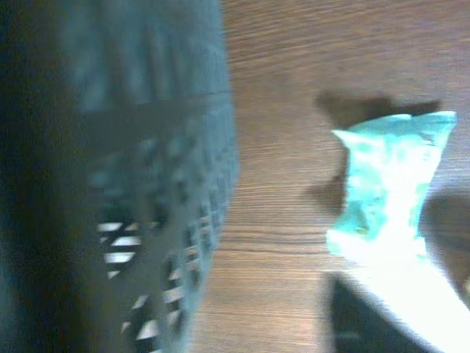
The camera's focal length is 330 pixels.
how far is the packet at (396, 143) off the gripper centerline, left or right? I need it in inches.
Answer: 5.0 inches to the right
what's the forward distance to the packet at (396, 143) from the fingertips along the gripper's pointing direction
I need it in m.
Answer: 0.147 meters
